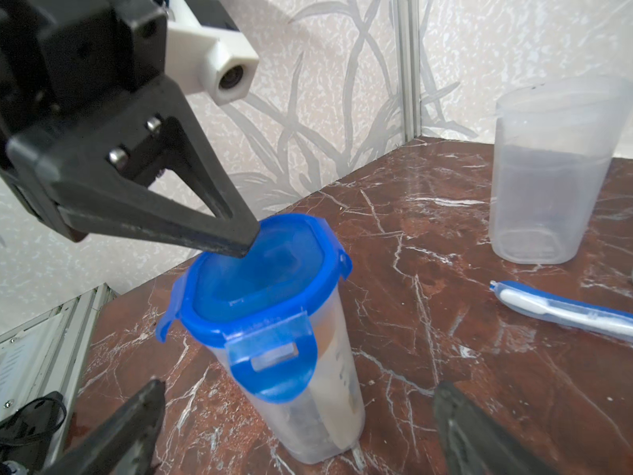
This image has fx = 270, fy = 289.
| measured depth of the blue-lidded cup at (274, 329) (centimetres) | 10.1 |
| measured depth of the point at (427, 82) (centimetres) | 59.6 |
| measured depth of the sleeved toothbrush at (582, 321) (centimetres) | 21.4 |
